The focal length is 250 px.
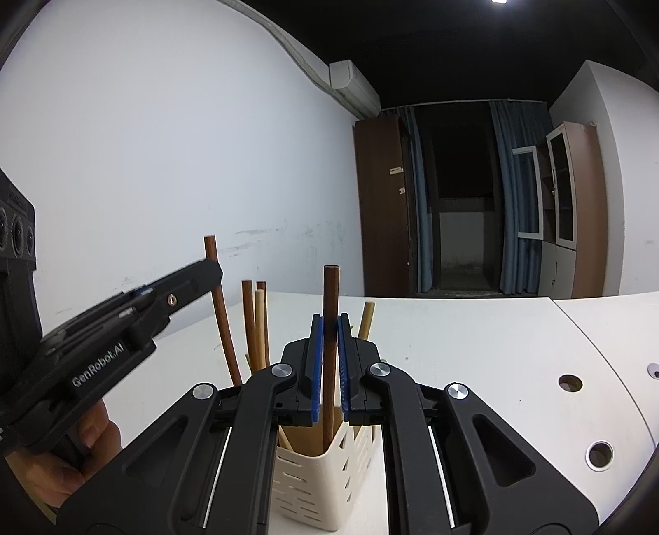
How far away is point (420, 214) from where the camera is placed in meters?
3.015

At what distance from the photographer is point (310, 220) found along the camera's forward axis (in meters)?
1.633

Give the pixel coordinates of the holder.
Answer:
[317, 482]

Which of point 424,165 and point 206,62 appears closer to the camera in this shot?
point 206,62

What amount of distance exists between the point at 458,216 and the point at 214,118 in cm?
327.6

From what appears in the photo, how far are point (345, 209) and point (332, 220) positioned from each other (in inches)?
10.87

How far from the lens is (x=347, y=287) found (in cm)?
215.3

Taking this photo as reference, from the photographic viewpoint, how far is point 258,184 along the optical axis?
119.1 centimetres

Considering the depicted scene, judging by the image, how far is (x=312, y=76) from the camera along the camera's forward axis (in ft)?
5.265

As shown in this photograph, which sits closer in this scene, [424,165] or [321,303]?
[321,303]

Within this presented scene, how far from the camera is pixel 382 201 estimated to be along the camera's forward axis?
91.83 inches

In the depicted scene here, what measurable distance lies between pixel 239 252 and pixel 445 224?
305.7 centimetres

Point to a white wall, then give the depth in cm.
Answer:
(144, 165), 65.9 cm

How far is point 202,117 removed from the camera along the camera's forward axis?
85.1cm

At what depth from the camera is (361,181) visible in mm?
2401

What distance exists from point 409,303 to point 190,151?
1.004 m

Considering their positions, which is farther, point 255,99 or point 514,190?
point 514,190

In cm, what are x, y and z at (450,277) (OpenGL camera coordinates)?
(179.2, -24.8, -337.5)

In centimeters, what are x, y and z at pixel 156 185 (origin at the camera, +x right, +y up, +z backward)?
(-59.8, 26.3, -71.4)

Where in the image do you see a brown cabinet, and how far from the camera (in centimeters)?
[383, 206], 233.7 centimeters
